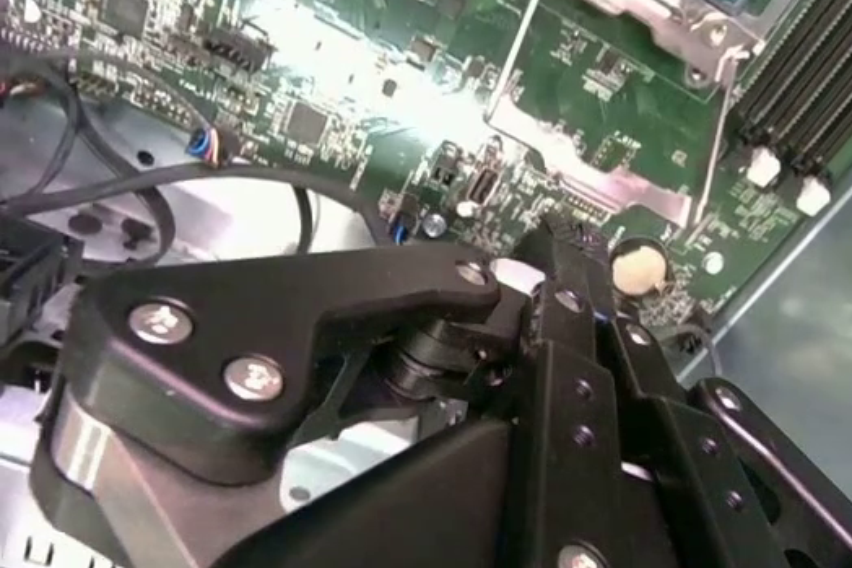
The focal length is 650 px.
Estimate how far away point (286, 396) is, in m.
0.07
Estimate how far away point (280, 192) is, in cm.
23.4
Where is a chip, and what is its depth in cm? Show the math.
Pixel: (124, 12)
Endpoints: (104, 4), (146, 18)
Apparent span = √((146 − 104)² + (18 − 4)²) = 44 px
Real span ≈ 1.2 cm
Depth = focal length × real span ÷ apparent span = 650 × 1.2 ÷ 44 = 17.7 cm
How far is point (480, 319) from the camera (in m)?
0.12
